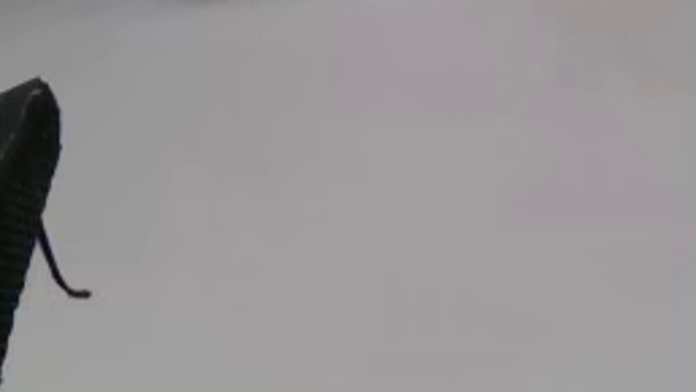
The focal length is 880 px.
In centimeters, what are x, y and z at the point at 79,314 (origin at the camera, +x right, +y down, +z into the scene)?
(-10.0, 4.4, 32.4)

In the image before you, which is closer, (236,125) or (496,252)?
(496,252)

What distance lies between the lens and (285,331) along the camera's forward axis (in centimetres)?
31.1

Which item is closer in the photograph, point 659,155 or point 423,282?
point 423,282

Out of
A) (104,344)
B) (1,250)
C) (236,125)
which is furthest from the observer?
(236,125)

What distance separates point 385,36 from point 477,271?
15.7cm

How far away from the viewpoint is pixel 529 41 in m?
0.420

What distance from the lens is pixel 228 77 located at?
1.383ft

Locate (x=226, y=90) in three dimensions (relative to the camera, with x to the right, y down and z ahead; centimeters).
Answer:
(-5.8, -5.1, 41.4)

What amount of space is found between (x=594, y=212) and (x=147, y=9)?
0.878 ft

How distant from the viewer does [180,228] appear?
1.152 feet

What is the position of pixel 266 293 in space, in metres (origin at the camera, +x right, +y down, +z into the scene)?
(-0.030, 0.036, 0.324)

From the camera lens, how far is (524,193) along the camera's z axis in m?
0.348

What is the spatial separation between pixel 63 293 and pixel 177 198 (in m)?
0.061

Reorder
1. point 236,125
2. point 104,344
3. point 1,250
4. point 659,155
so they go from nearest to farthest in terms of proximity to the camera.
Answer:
1. point 1,250
2. point 104,344
3. point 659,155
4. point 236,125

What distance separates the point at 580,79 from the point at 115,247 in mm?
216

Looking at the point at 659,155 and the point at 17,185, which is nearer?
the point at 17,185

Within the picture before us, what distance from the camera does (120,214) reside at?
1.182ft

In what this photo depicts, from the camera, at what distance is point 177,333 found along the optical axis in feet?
1.031

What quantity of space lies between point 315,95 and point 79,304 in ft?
0.473

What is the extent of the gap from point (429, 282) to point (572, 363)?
5.7 cm

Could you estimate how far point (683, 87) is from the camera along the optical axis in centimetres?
38.6

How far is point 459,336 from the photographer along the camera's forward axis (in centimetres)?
30.3
